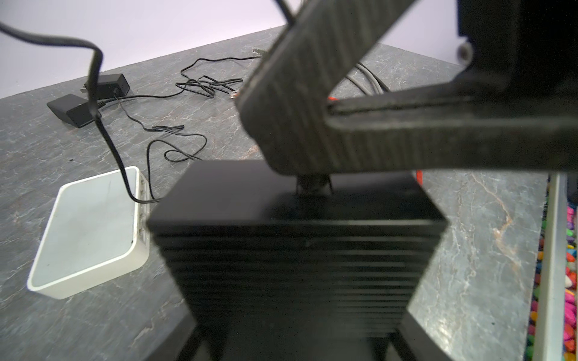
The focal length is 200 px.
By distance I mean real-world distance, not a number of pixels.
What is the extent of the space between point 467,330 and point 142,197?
0.299m

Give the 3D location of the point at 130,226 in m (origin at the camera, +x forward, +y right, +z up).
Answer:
(0.175, -0.140, -0.039)

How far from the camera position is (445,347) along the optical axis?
0.144 m

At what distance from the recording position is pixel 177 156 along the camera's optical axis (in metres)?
0.263

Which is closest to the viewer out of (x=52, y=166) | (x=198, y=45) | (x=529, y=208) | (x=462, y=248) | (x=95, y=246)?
(x=95, y=246)

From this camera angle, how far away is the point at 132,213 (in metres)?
0.183

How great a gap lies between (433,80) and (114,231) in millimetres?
561

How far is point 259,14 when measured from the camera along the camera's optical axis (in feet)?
2.087

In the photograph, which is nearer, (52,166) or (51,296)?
(51,296)

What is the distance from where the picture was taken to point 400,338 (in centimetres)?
6.3

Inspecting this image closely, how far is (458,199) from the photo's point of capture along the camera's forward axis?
226mm

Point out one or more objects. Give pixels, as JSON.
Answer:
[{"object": "black ribbed box", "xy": [296, 249]}, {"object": "plug", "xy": [312, 184]}]

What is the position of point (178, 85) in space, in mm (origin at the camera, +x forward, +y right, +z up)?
(387, -218, 164)

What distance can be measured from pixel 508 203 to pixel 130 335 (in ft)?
1.216

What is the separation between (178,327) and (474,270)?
0.227 metres

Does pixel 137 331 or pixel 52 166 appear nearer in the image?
pixel 137 331

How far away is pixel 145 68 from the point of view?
1.436 ft

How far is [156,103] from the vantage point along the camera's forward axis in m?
0.348
